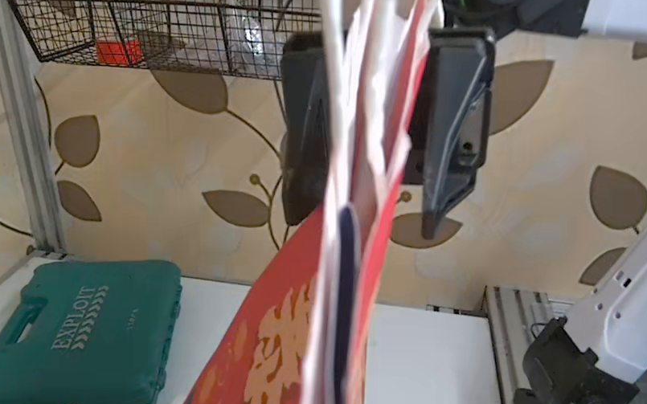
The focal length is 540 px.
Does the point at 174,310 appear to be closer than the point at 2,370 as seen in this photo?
No

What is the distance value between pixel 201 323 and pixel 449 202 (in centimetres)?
52.3

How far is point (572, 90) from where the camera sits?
27.27 inches

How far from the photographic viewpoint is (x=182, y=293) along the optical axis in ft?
2.52

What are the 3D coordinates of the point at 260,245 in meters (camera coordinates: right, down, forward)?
(-0.102, 0.068, 0.865)

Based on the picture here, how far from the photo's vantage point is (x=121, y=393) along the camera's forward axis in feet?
1.77

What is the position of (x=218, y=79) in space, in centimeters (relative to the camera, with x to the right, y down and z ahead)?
(-14.9, -16.0, 77.5)

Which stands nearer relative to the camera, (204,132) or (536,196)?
(536,196)

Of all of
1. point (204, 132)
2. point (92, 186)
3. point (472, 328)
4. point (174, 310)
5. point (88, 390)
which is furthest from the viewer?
point (92, 186)

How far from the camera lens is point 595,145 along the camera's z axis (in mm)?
714

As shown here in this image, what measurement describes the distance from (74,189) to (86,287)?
10.19 inches

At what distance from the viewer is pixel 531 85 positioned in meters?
0.70

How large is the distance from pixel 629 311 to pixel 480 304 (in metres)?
0.40

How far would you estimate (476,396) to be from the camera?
0.62 metres

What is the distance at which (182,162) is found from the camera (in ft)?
2.73

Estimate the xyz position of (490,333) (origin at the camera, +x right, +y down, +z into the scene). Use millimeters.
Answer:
(225, 168, 717)

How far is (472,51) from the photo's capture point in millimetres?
248

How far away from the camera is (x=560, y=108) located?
0.70 m

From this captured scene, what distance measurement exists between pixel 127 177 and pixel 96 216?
0.10 metres

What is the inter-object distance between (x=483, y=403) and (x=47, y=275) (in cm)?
56.6

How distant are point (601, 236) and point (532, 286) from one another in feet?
0.39

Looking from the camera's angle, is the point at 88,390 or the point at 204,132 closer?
the point at 88,390

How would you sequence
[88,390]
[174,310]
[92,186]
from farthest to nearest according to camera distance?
[92,186]
[174,310]
[88,390]
